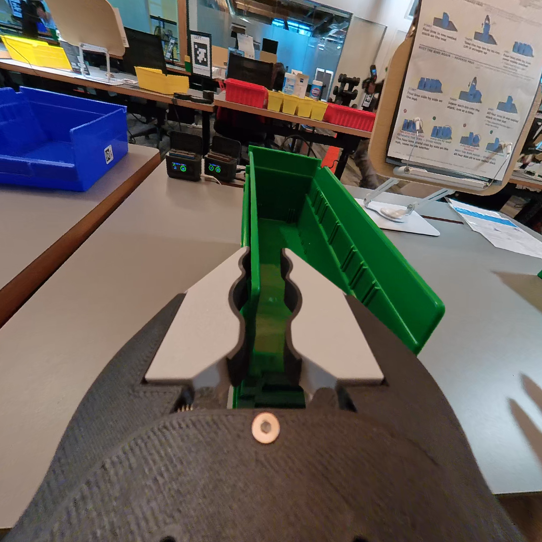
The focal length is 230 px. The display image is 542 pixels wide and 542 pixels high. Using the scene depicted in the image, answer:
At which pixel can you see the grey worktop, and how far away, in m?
(143, 279), 0.302 m

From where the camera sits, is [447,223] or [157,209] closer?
[157,209]

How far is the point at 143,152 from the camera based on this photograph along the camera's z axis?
0.631 meters

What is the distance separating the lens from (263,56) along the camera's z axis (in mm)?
4168

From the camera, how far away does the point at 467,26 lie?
427mm

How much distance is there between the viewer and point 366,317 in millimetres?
84

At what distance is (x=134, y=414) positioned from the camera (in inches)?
2.20

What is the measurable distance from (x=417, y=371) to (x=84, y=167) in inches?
21.26

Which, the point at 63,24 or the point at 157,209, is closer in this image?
the point at 157,209

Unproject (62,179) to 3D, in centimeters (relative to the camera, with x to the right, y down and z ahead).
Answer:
(-35.2, -15.6, 38.8)

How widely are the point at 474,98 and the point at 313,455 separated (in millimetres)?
675

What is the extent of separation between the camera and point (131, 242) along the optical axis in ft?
1.155

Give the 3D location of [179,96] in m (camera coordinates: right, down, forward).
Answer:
(-0.573, -1.094, 1.436)

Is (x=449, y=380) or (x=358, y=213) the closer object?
(x=358, y=213)

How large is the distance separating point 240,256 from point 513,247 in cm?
85.3

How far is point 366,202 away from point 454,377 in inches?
18.81

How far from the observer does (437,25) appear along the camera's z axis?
418 millimetres

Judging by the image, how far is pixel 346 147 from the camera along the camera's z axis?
178.2 cm

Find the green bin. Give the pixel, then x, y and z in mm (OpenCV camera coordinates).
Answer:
[295,234], at (37, -56, 349)
